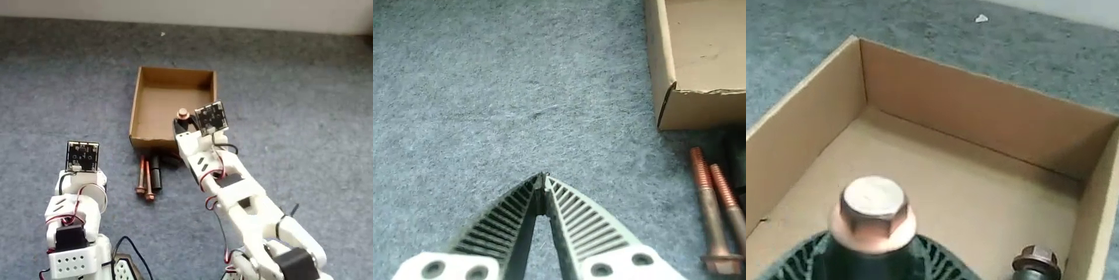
Q1. How far off is the sleeved bolt near <874, 216> from the spot at pixel <1074, 153>? Reply in plain English.
A1. 167 millimetres

Q2. What's the distance to the sleeved bolt near <874, 216> from the camera position? Reply in plain English.
A2. Maybe 99 millimetres.

Q3. How far apart are the spot at pixel <1002, 66> and the spot at pixel <872, 32> in real space, point to point? Reply in plain English.
A3. Looks like 104 millimetres.

